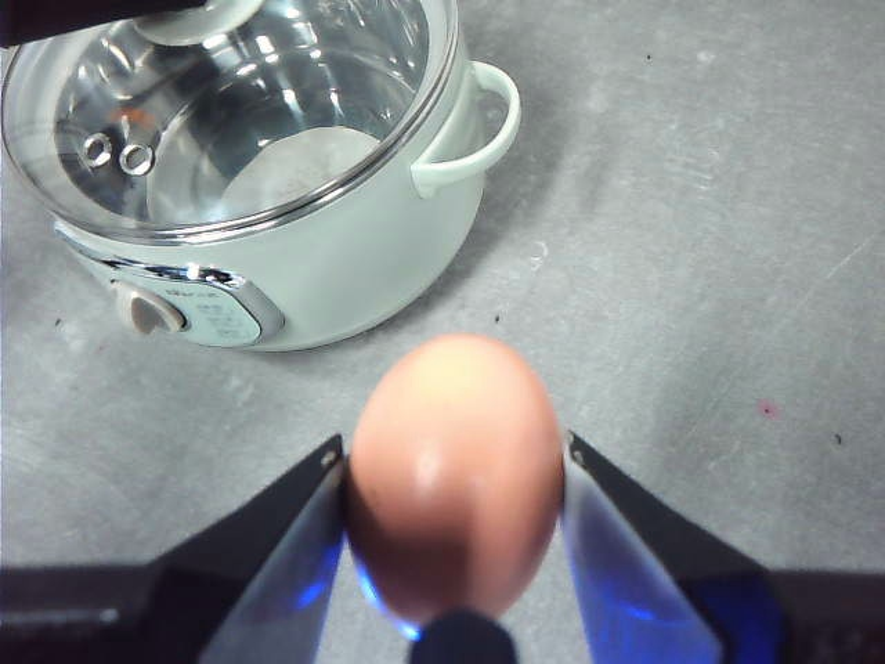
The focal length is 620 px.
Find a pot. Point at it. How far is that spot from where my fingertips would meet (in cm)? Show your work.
Where the fingertips would meet: at (453, 450), depth ≈ 13.4 cm
Pot: at (346, 263), depth ≈ 30.9 cm
Ahead = object depth - fingertip depth = 30.9 - 13.4 = 17.5 cm
Right of the fingertips ≈ -5.3 cm
Down from the fingertips ≈ -5.9 cm
Distance = √(ahead² + right² + down²) = √(17.5² + (-5.3)² + (-5.9)²) = 19.2 cm
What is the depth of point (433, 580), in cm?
10.3
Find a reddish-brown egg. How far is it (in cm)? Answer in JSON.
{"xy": [457, 512], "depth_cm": 10.2}
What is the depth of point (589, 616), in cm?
10.9
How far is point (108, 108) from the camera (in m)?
0.378
